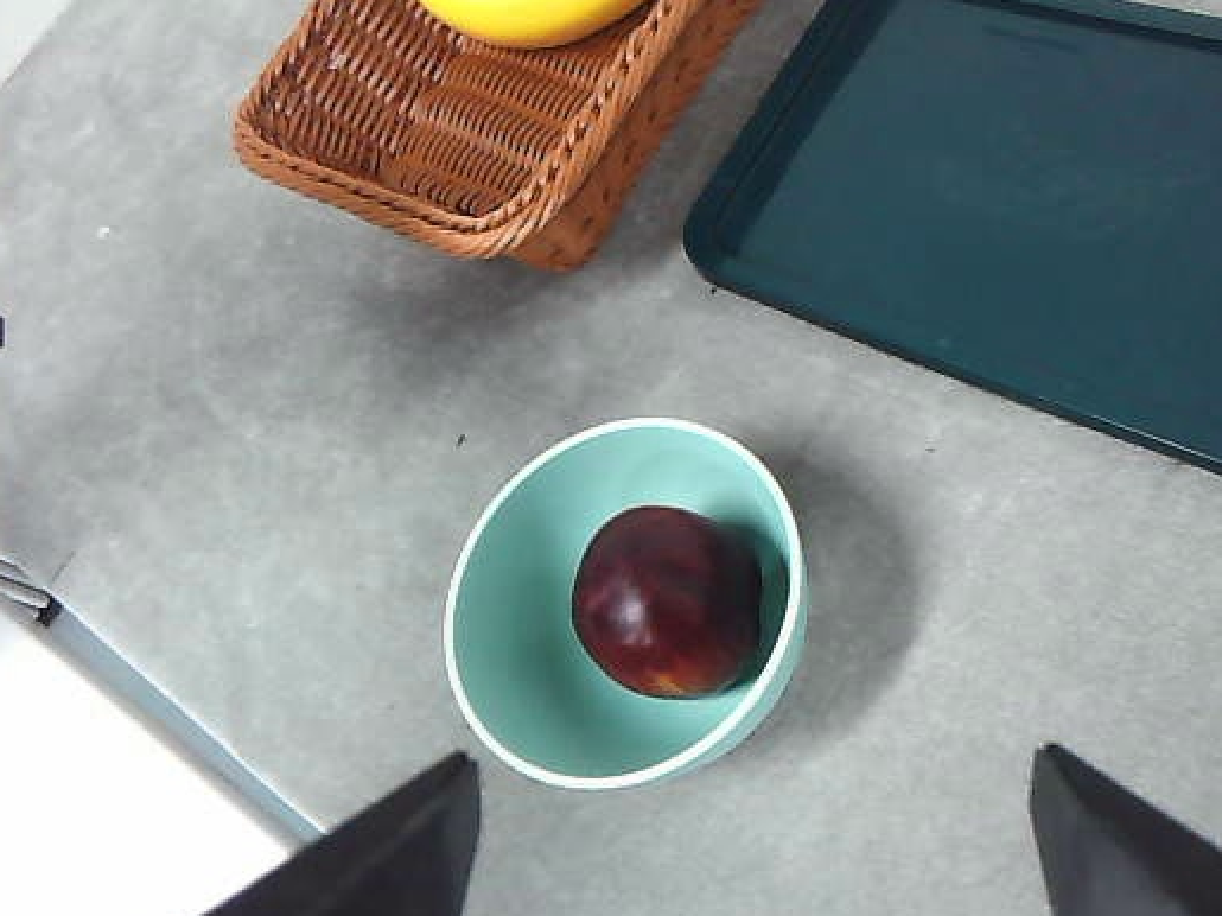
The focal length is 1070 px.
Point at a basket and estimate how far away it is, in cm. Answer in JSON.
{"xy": [475, 148], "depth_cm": 49.2}
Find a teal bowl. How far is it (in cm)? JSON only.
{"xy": [537, 701], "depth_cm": 33.7}
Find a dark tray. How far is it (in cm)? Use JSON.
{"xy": [1192, 233], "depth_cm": 36.5}
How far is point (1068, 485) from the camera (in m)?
0.350
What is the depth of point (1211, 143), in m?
0.375
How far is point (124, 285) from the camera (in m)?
0.556
